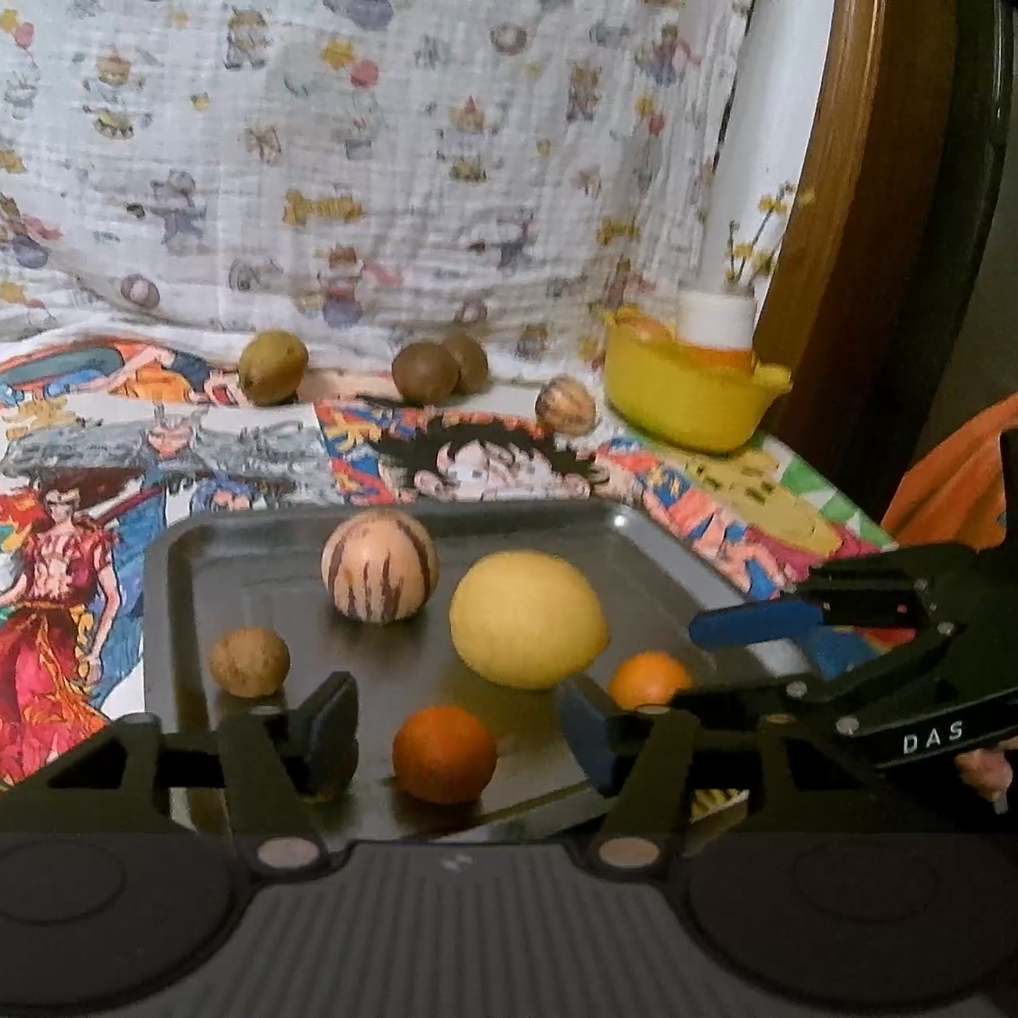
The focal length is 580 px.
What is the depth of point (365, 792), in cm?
18.5
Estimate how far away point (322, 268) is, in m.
0.459
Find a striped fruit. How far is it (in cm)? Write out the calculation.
Position in the image: (381, 570)
Endpoints: (323, 581), (435, 551)
Size in the image = sqrt((435 - 323)**2 + (581 - 551)**2) = 116 px
True size ~ 5.0 cm
Distance = focal length * true size / size in the image = 580 * 5.0 / 116 = 25.0 cm
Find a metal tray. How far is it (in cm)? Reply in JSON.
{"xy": [225, 570], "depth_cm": 26.4}
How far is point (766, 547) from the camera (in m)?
0.387
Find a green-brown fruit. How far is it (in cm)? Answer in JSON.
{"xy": [272, 362], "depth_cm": 40.9}
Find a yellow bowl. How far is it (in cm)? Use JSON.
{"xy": [703, 408], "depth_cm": 50.1}
